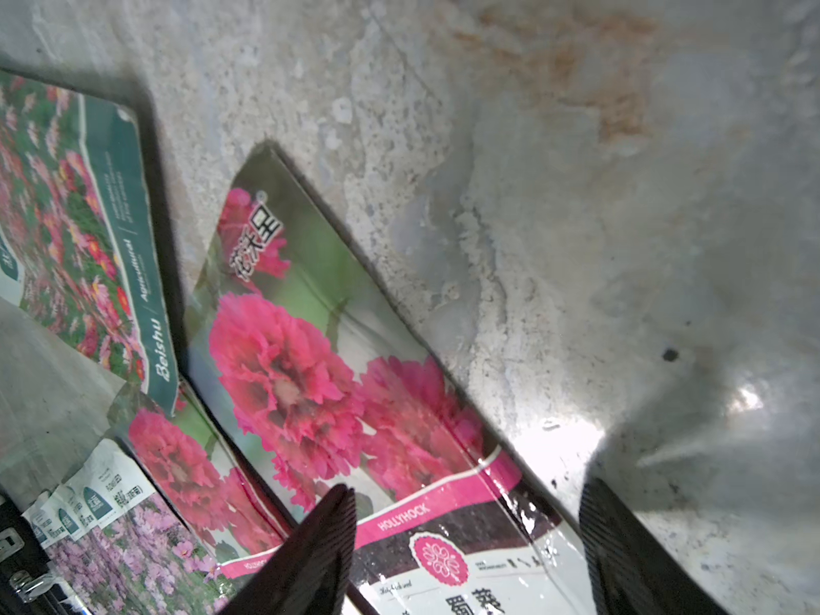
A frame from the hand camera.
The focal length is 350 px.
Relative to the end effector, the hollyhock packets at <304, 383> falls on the left.
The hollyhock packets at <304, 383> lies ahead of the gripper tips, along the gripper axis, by 3.4 centimeters.
